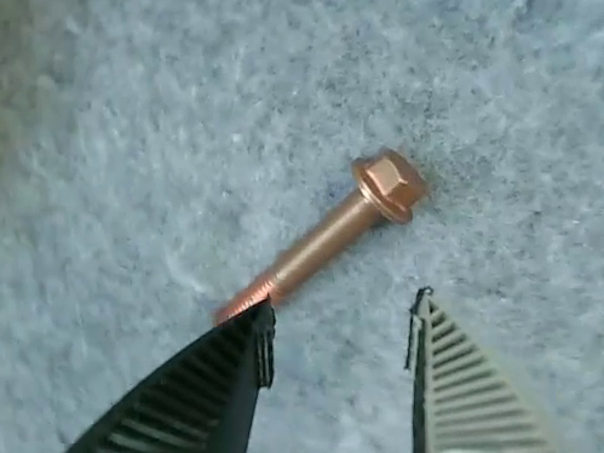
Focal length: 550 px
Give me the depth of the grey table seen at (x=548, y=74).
Roughly 5.2in from the viewpoint.

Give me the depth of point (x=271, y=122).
Roughly 5.7in from the viewpoint.

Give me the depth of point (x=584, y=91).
Roughly 5.2in from the viewpoint.

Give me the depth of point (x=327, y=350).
Roughly 6.5in from the viewpoint.

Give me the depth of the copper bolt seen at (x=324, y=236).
Roughly 5.8in from the viewpoint.

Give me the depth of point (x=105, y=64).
Roughly 5.8in from the viewpoint.

